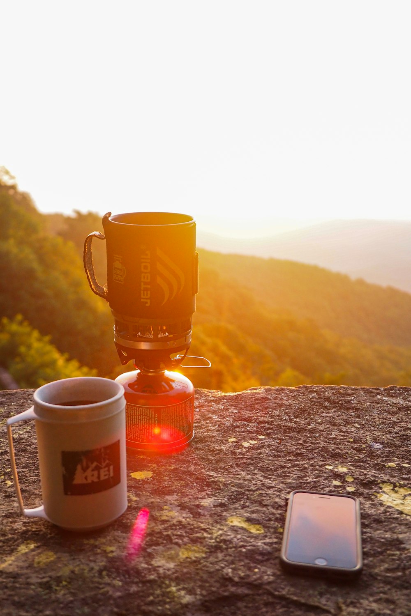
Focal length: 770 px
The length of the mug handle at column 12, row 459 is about 8.7 cm.
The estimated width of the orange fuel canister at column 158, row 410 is 9.0 cm.
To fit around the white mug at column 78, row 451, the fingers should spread 9.8 cm.
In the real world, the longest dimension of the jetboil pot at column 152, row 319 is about 25.1 cm.
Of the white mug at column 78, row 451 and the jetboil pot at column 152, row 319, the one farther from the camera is the jetboil pot.
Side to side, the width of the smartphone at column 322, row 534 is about 7.1 cm.
